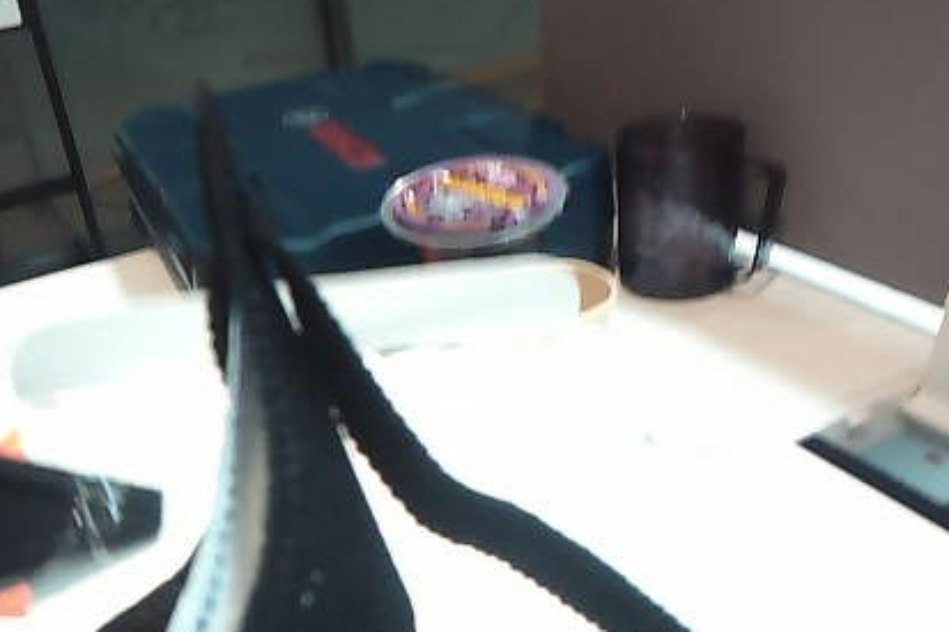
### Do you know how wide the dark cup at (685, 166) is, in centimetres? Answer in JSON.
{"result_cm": 9.6}

